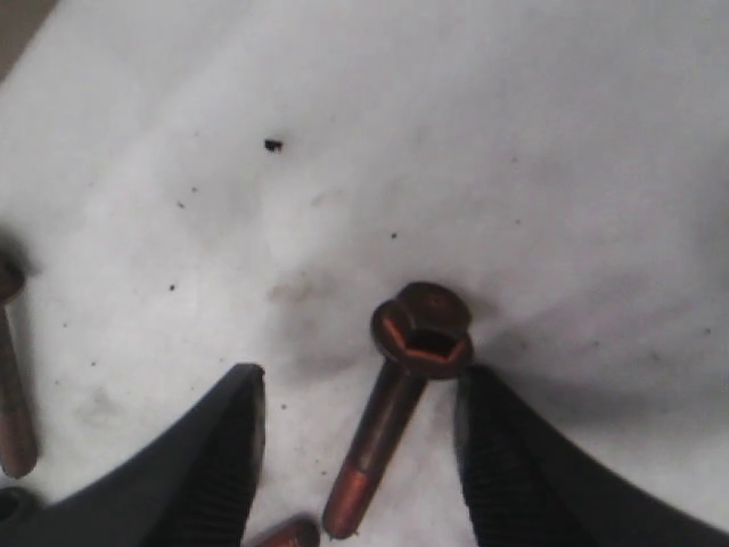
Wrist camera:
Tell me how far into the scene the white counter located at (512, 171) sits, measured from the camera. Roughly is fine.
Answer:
~4 inches.
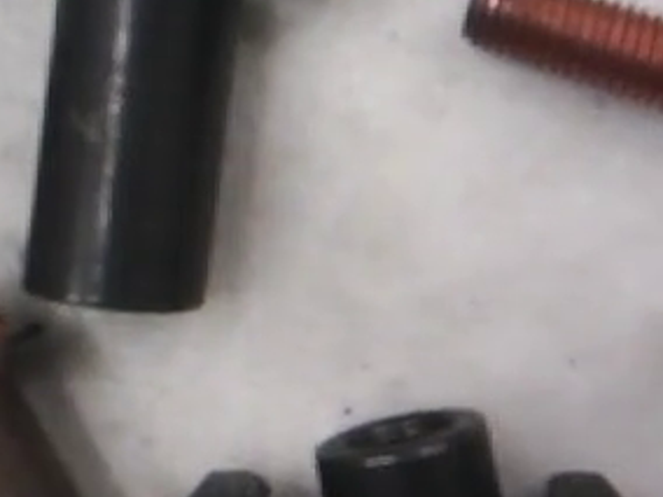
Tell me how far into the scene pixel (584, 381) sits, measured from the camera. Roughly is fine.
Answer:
~5 inches.
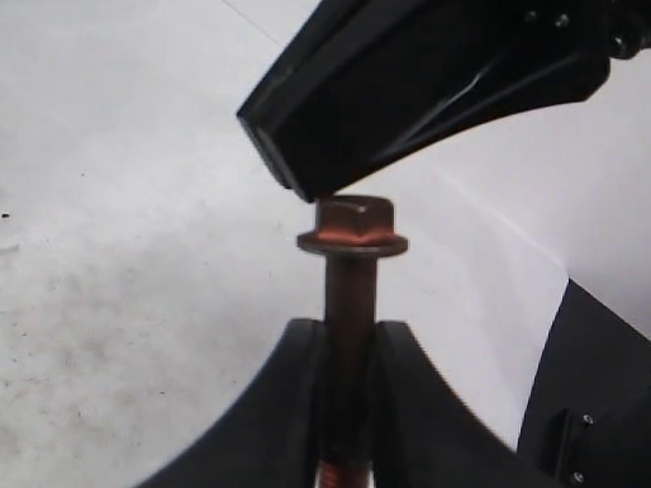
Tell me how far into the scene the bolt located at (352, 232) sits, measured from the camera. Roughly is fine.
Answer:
~4 inches.
